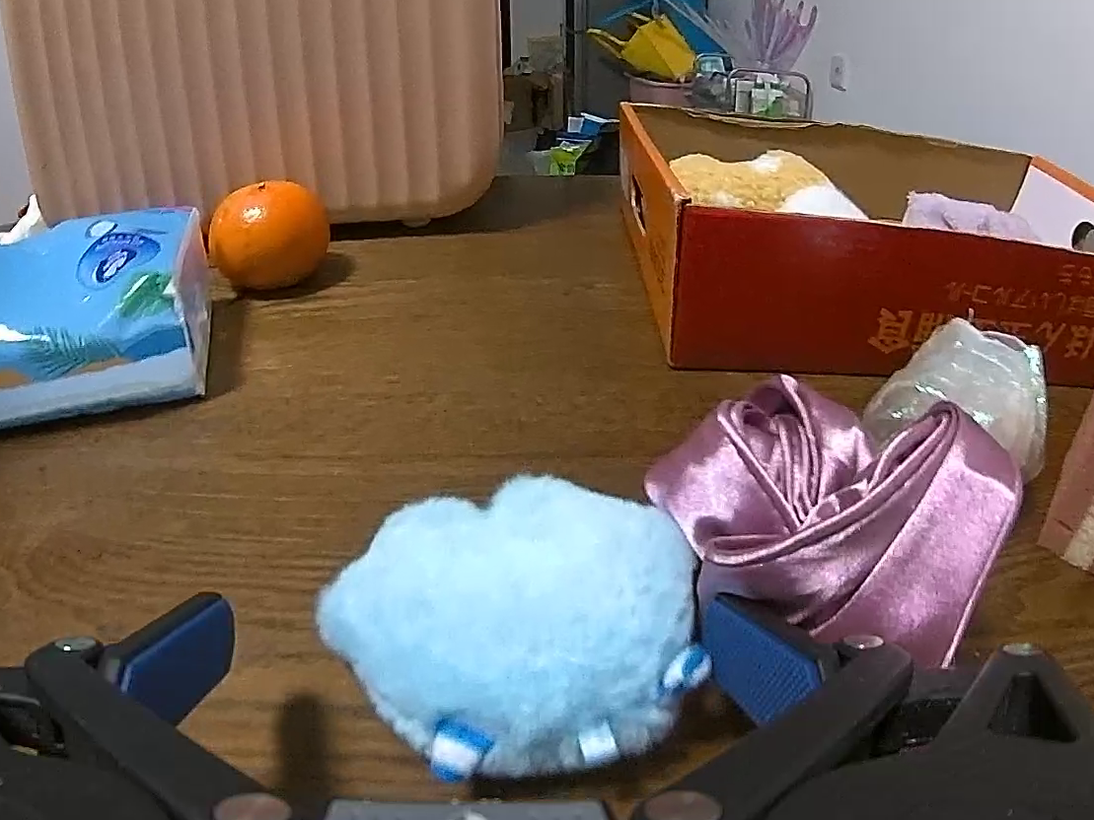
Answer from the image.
Operator: Quick check: width of the fluffy blue toy?
(a) 13 centimeters
(b) 8 centimeters
(c) 22 centimeters
(d) 4 centimeters
Robot: b
Operator: Find which of the fluffy blue toy and the orange box lies farther from the camera.
(a) the orange box
(b) the fluffy blue toy
Robot: a
Operator: Please estimate how far the tissue pack at (x=50, y=319) lies from the worktop at (x=455, y=388).
(a) 36 centimeters
(b) 16 centimeters
Robot: b
Operator: Estimate how far the orange box at (x=870, y=291) lies from the pink case at (x=258, y=35) in the physical scene.
(a) 70 centimeters
(b) 48 centimeters
(c) 34 centimeters
(d) 100 centimeters
Robot: c
